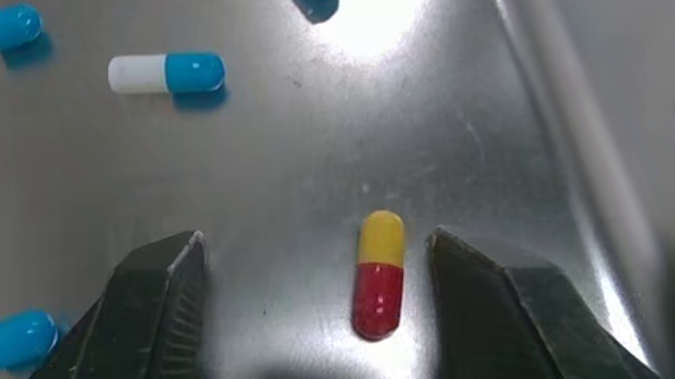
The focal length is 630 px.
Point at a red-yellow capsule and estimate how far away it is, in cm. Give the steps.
Pixel: (381, 235)
Edges: (373, 340), (386, 212)
Apparent span = √((386 - 373)² + (340 - 212)²) = 129 px
Real span ≈ 2.1 cm
Depth = focal length · real span / apparent span = 630 · 2.1 / 129 = 10.3 cm
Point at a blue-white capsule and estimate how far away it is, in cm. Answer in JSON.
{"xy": [3, 29], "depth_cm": 12.5}
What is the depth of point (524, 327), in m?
0.067
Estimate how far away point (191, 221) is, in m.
0.108
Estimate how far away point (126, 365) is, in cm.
6.5
